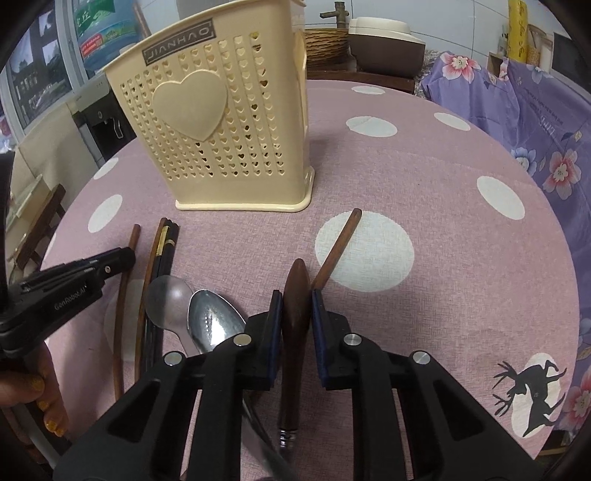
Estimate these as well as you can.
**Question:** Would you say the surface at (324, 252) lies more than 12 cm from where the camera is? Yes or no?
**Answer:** yes

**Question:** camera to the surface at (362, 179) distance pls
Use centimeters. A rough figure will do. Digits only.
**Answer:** 20

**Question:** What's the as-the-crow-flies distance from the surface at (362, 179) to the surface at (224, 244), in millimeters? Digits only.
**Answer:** 134

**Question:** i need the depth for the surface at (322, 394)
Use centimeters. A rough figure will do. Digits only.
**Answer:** 10

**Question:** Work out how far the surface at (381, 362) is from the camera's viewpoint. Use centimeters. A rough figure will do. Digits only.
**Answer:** 6

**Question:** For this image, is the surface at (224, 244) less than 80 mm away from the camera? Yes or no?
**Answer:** no

